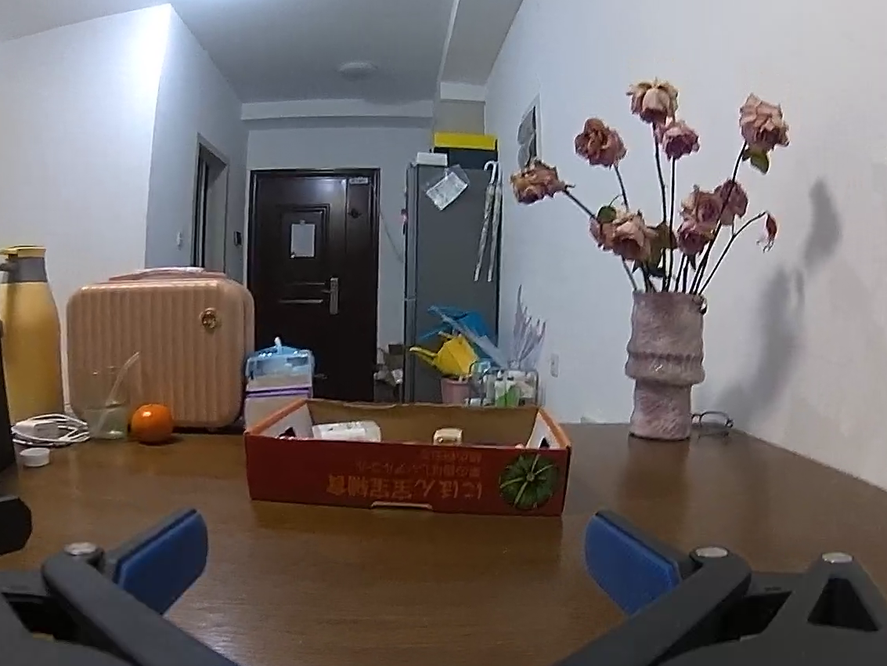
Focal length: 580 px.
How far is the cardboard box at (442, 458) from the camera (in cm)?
57.3
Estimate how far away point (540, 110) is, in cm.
232.6
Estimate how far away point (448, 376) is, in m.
3.111
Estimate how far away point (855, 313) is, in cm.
62.6
